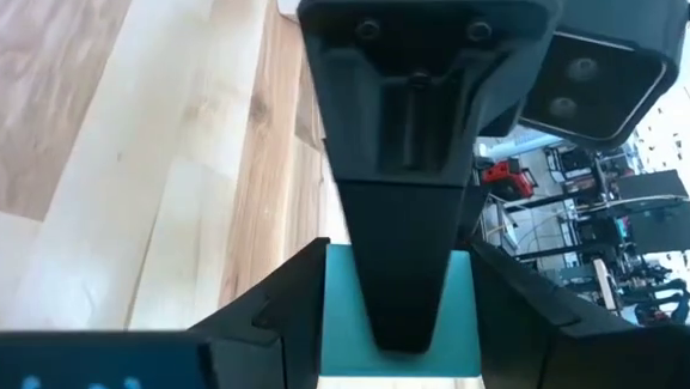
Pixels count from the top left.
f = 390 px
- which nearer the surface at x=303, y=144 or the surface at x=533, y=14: the surface at x=533, y=14
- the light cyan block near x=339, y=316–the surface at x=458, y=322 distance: 2.8 cm
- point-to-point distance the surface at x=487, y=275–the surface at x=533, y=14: 5.8 cm
